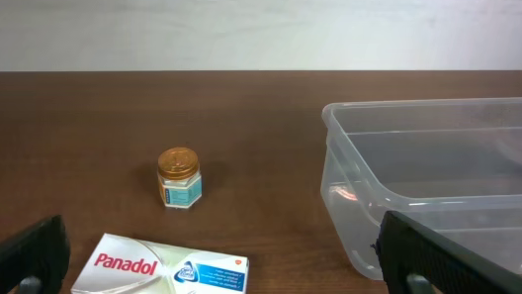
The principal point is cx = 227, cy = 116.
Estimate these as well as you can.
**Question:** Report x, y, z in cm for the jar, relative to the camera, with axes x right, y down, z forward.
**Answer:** -4.6, 4.3, 30.9

